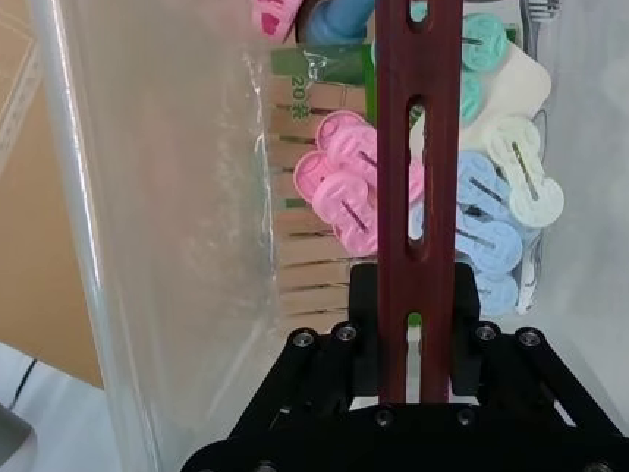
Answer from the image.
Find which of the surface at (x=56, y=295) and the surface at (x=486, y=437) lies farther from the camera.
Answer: The surface at (x=56, y=295) is the farther one.
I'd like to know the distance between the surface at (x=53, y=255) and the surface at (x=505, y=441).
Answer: About 0.456 m.
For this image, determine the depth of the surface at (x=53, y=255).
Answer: Somewhere near 0.493 m.
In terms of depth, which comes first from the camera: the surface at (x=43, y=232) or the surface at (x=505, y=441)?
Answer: That would be the surface at (x=505, y=441).
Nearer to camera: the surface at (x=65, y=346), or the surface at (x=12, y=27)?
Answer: The nearer one is the surface at (x=12, y=27).
